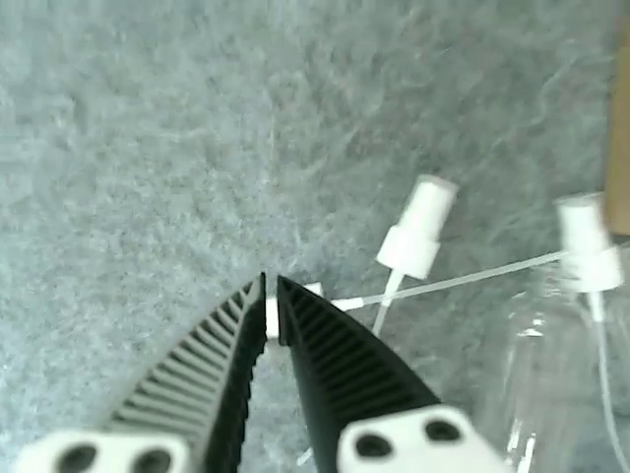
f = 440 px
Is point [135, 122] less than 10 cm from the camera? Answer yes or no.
No
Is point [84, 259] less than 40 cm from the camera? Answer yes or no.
Yes
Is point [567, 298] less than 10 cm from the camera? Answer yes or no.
No
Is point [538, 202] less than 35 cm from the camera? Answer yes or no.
Yes
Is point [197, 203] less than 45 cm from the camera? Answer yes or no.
Yes
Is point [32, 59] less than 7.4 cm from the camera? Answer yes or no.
No
